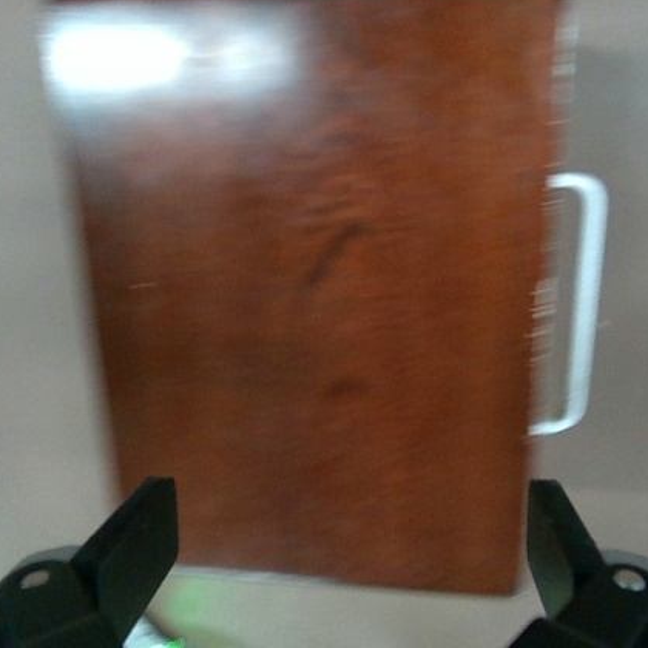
**how far is the handle off the gripper centerline, left or right (mm)?**
right by 176

**In the end effector frame, what up/down move lines me up with the handle (mm)?**
up by 112

**How much farther forward along the tool axis is the handle than the fingertips (mm)? Just the number.**
345

